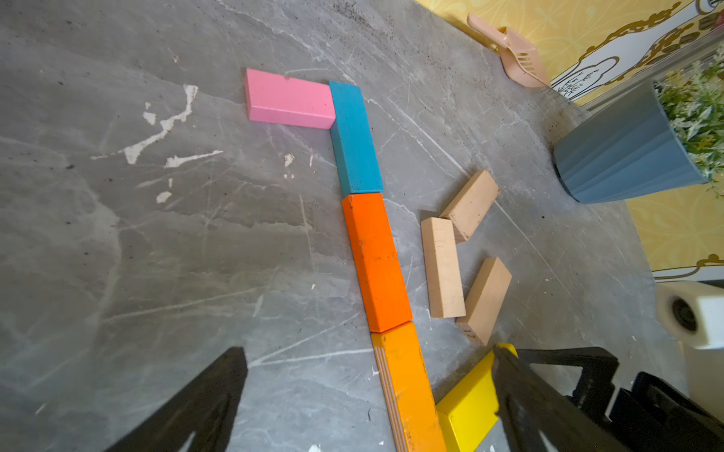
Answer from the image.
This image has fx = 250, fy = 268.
<question>How far must you still advance to be level with the orange block near (388, 309), in millimetres? No need to be exact.</question>
<answer>Around 63 mm forward.</answer>
<question>What two moves in the plane perpendicular to the gripper's axis would put the TCP in line with the yellow block near (468, 405), in millimetres? No need to be exact.</question>
<answer>Approximately 73 mm right and 101 mm down.</answer>
<question>What's the vertical misalignment between the gripper heading and the blue pot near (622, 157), seen in the wrist cam, in millimetres? No need to be exact.</question>
<answer>Should be 9 mm up.</answer>
<question>Right or left: which way to slide the gripper toward the blue pot?</question>
<answer>The answer is right.</answer>
<question>The blue pot: how far in front of the fingers, along the direction the hand points, in millimetres? No need to be exact.</question>
<answer>253 mm.</answer>
<question>What is the depth gap between the gripper fingertips and the yellow block near (468, 405), along the approach direction only, in millimetres? No need to be exact.</question>
<answer>Approx. 40 mm.</answer>
<question>Is the orange block near (388, 309) leftwards compared to the claw?</question>
<answer>No</answer>
